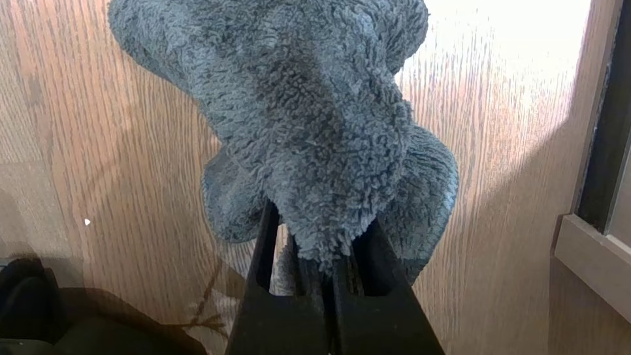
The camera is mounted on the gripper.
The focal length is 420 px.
1. how far away is point 36,49 from point 143,283
Report lengths in millimetres.
297 millimetres.
2. Point 46,126 — depth, in millimetres?
434 millimetres.
3. Can you estimate how far point 213,328 is from the floor located at 22,106, in millimetres?
353 millimetres.
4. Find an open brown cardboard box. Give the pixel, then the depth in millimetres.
Not in frame.
